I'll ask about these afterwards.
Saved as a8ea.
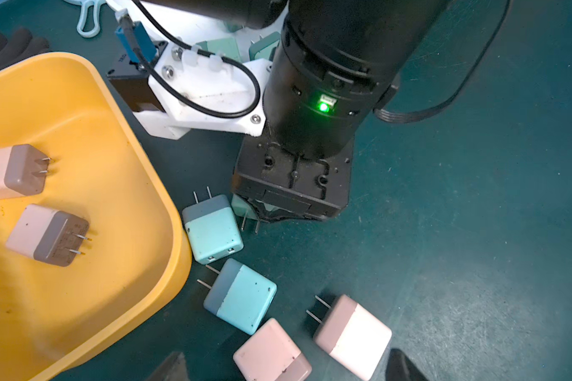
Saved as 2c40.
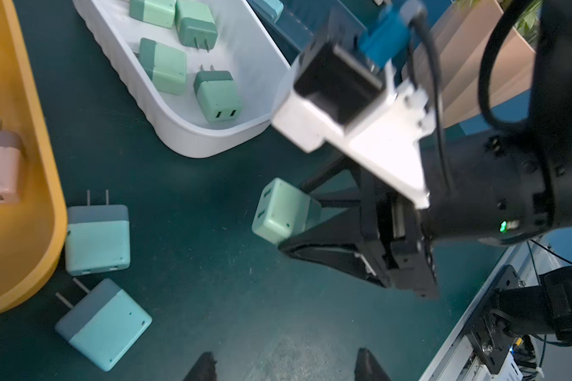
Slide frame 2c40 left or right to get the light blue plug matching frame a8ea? Right
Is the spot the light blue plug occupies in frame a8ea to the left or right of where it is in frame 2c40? Right
